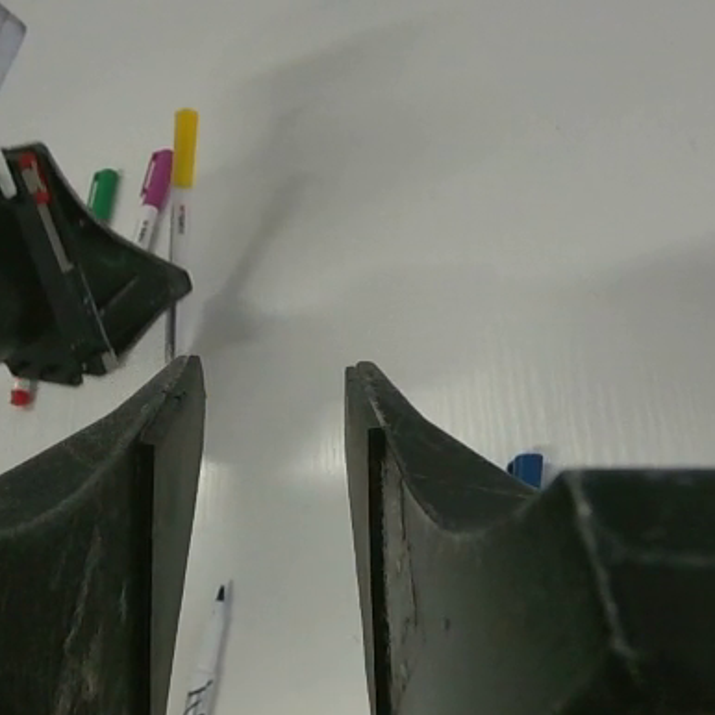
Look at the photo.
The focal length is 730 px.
(1) For the next grasp on the pen near (154, 191), shift left or shift right?
Solution: left
(2) I need to know whether the yellow cap is less than 70 cm from the hand's fingertips.
Solution: yes
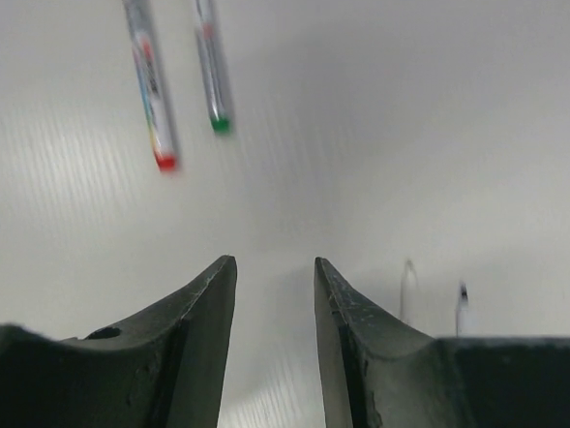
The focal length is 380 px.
(3) For the next grasp on the pen near (143, 45), shift left or shift right?
Solution: left
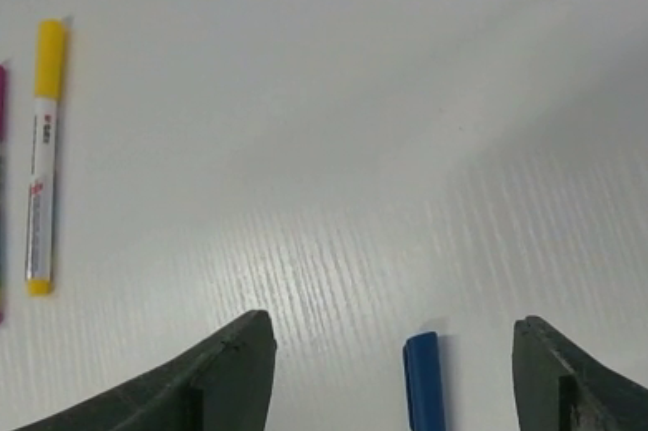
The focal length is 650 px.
(4) For the next grasp on the yellow cap near (50, 30), shift left or shift right?
Solution: left
